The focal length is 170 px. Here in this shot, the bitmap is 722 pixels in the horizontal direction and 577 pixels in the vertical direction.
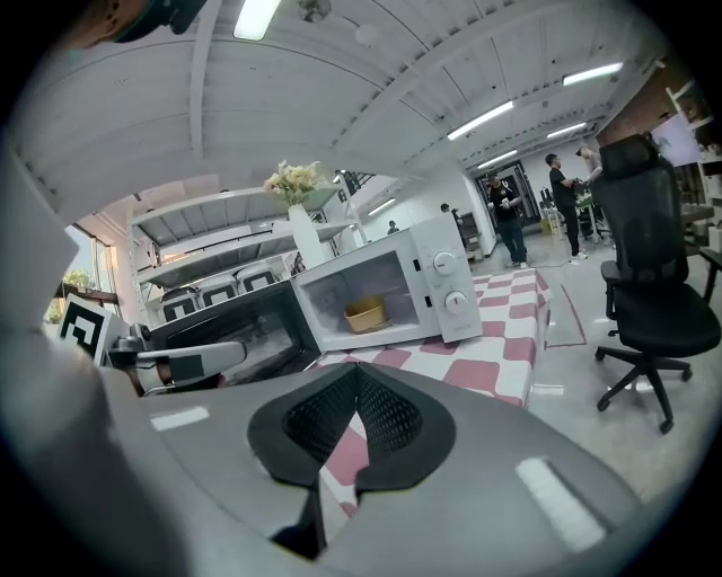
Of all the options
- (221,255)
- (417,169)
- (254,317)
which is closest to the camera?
(254,317)

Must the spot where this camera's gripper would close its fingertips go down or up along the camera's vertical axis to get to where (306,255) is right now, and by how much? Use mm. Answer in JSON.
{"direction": "up", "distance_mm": 136}

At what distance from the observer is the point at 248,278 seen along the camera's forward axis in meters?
1.163

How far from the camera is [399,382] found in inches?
3.17

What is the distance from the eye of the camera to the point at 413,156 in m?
3.245

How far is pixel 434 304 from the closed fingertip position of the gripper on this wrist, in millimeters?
248

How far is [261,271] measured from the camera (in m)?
1.235

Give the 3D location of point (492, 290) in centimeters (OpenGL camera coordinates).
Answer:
(42.4, -2.4, -46.6)

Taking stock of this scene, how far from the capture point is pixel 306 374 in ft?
0.287

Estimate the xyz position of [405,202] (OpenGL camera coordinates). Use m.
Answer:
(1.292, 2.291, -4.500)

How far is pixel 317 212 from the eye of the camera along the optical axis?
7.071 ft

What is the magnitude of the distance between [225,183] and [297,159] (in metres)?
1.076

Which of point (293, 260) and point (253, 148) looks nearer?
point (253, 148)

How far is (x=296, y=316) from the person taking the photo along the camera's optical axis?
17.22 inches

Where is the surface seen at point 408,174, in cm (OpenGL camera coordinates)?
(120.4, 268.2, -370.7)

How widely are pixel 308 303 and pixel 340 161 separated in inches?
111.90

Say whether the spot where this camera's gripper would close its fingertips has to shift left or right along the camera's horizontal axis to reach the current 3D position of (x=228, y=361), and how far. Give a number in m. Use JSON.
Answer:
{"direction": "left", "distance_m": 0.119}

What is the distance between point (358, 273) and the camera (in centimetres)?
66.7

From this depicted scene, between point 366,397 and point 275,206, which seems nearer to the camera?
point 366,397

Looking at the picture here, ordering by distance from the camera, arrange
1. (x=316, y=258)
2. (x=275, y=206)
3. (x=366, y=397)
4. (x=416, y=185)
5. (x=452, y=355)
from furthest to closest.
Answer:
(x=416, y=185) → (x=275, y=206) → (x=316, y=258) → (x=452, y=355) → (x=366, y=397)

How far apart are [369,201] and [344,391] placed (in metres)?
5.024

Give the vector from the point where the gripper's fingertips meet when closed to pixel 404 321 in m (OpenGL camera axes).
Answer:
(0.117, -0.044, -0.305)

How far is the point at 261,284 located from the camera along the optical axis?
1.210m

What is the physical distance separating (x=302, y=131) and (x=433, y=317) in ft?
8.750

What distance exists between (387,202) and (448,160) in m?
2.051

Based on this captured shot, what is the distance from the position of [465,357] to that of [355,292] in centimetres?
48.5
